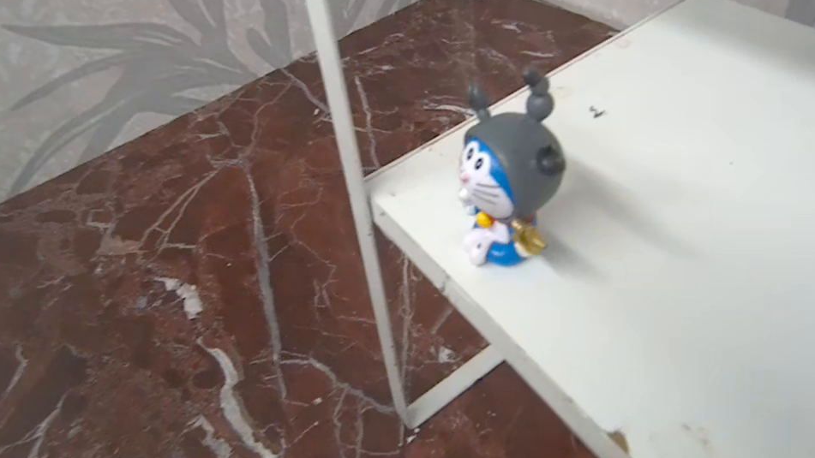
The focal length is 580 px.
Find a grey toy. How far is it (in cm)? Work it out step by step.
Pixel: (512, 163)
Edge pixels: (460, 165), (564, 168)
Apparent size = √((564 - 460)² + (168 - 165)²) = 104 px
True size ≈ 2.8 cm
Distance from the camera = focal length · true size / apparent size = 580 · 2.8 / 104 = 15.6 cm
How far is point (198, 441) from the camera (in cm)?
33.1
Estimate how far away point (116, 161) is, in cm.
53.9
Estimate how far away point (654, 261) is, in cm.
17.2
